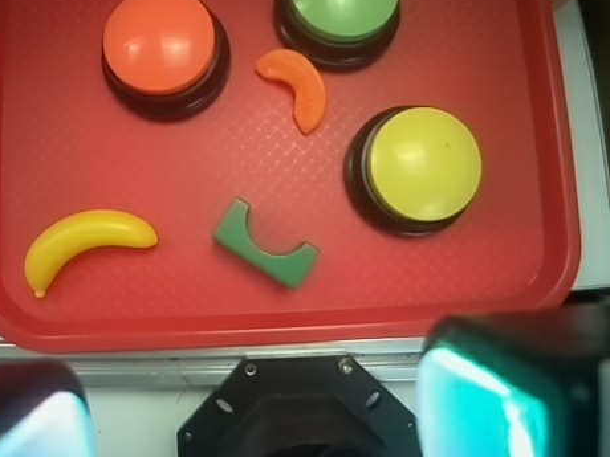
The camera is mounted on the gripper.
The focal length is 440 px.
Tell me if the banana is beyond 10 centimetres from the camera. Format: JSON
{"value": true}

Where in the image can you see the green block? Format: JSON
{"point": [260, 258]}

Find an orange button. Give the pixel, then the depth in centimeters. Format: JSON
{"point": [161, 44], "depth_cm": 25.4}

